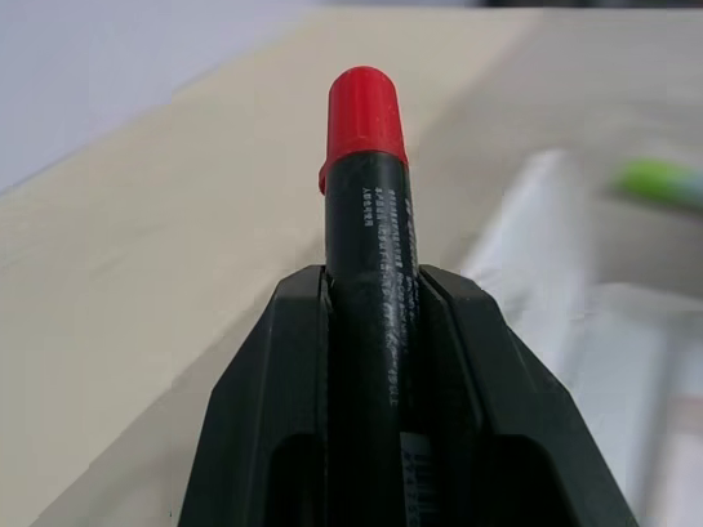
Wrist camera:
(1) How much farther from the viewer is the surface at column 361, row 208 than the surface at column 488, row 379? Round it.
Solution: About 0.03 meters.
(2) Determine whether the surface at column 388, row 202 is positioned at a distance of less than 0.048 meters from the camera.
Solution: No.
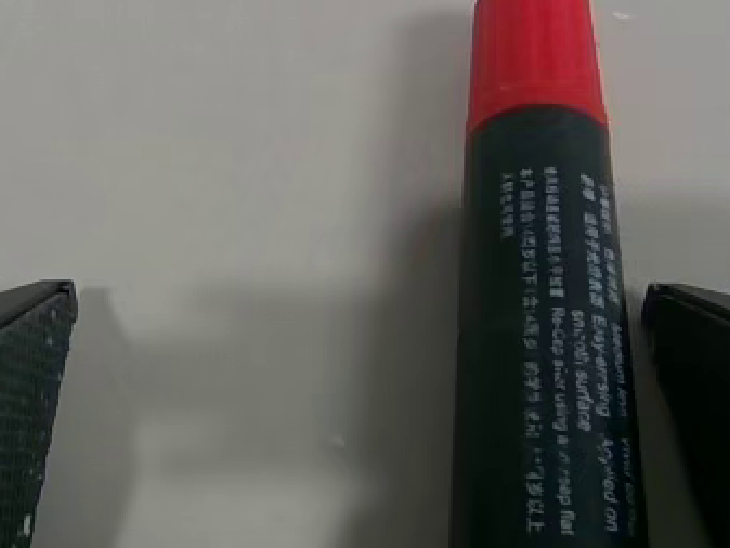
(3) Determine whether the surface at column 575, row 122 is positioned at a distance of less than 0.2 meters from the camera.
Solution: Yes.
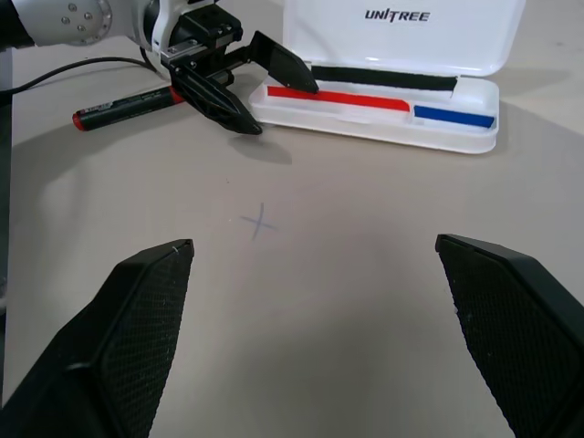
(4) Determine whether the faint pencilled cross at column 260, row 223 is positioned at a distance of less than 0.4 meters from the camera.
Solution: Yes.
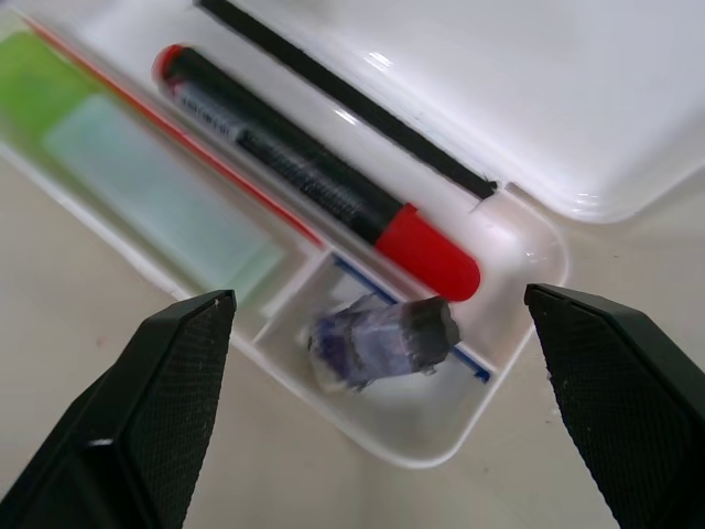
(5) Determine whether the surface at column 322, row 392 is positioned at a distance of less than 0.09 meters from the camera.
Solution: No.
